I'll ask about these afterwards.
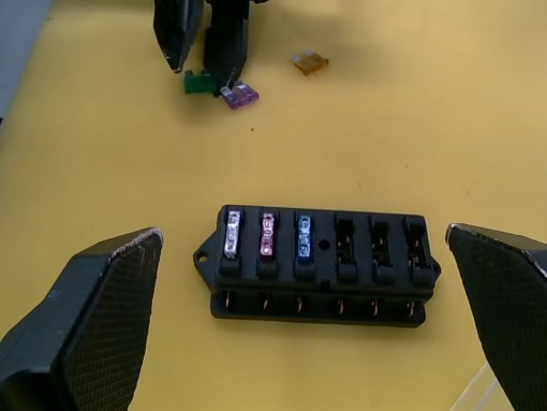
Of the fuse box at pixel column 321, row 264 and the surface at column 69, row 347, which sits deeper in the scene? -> The fuse box at pixel column 321, row 264
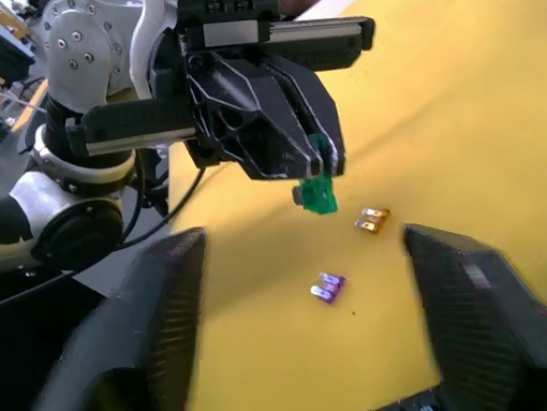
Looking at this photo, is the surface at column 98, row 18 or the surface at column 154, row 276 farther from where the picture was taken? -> The surface at column 98, row 18
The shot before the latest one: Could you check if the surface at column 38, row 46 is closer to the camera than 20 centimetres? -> No
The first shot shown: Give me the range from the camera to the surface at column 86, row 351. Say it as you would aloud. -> Six centimetres
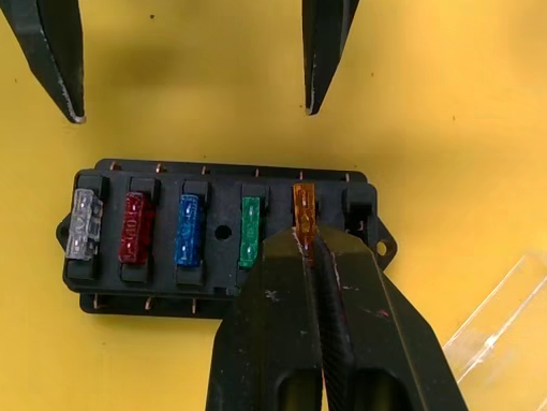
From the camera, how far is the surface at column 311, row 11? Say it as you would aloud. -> Eleven centimetres
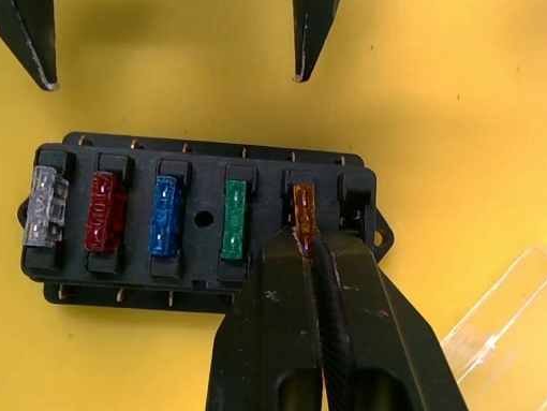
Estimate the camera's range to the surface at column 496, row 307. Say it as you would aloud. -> Thirteen centimetres
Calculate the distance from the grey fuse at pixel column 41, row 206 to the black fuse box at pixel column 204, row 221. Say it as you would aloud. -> Four centimetres
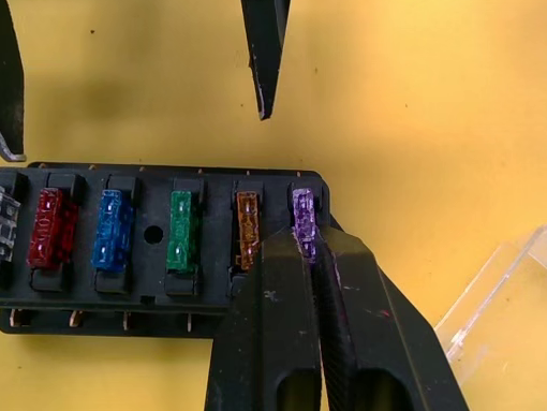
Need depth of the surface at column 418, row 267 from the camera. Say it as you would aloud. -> Thirteen centimetres
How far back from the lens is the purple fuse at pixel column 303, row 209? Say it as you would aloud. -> Ten centimetres
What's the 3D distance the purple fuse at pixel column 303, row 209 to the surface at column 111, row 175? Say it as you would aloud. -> Five centimetres
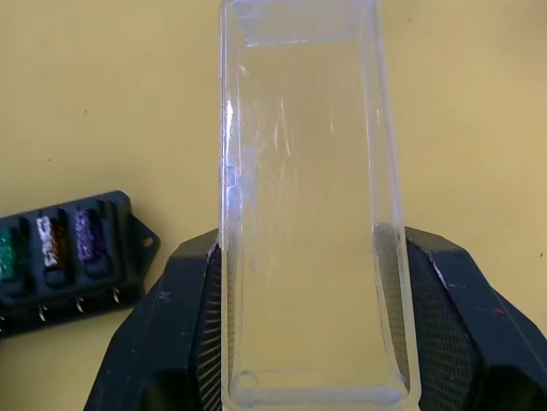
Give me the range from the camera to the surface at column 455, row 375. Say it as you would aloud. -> Six centimetres
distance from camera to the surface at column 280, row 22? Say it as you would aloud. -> Eleven centimetres
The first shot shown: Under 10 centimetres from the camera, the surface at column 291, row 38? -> No
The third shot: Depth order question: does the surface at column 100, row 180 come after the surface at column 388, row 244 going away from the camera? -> No
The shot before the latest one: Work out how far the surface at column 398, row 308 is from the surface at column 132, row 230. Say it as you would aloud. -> Seven centimetres
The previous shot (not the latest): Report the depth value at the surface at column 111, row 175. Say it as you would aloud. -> Eleven centimetres
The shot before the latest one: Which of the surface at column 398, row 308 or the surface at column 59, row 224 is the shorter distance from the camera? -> The surface at column 398, row 308
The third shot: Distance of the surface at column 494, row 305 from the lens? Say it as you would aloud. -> Fourteen centimetres
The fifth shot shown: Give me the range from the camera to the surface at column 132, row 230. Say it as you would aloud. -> Eleven centimetres
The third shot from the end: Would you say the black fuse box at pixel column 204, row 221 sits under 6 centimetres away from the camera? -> No
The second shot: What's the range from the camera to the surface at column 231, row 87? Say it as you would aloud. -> Twelve centimetres
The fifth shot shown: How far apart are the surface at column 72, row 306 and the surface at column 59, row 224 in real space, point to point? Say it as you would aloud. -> Two centimetres
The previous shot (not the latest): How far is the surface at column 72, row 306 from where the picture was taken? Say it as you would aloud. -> Ten centimetres
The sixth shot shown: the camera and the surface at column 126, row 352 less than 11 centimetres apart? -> Yes
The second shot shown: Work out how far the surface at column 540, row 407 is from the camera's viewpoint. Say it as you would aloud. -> Six centimetres
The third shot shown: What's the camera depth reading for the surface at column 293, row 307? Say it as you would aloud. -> Six centimetres
